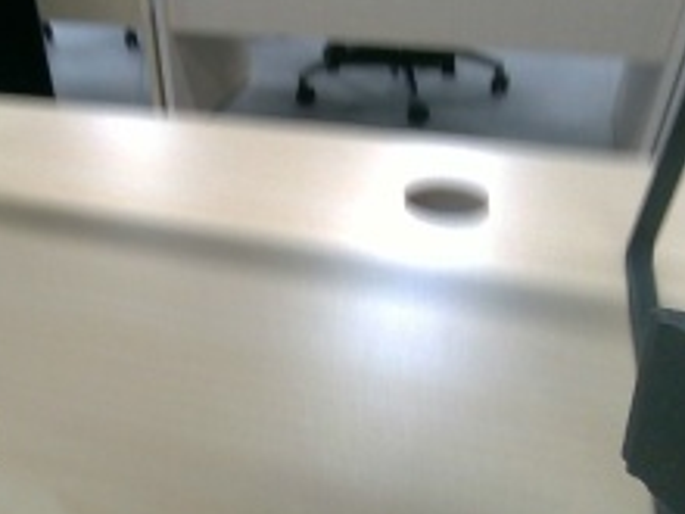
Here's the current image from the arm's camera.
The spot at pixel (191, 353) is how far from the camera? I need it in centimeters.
Around 33.3 centimeters.
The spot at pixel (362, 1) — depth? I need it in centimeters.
It's 162.6 centimeters away.
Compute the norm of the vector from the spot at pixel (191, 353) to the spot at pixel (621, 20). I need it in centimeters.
About 146.9 centimeters, straight-line.
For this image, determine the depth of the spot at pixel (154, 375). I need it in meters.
Approximately 0.320 meters.
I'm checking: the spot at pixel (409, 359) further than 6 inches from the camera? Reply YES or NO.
YES
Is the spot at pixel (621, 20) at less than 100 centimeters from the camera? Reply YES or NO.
NO
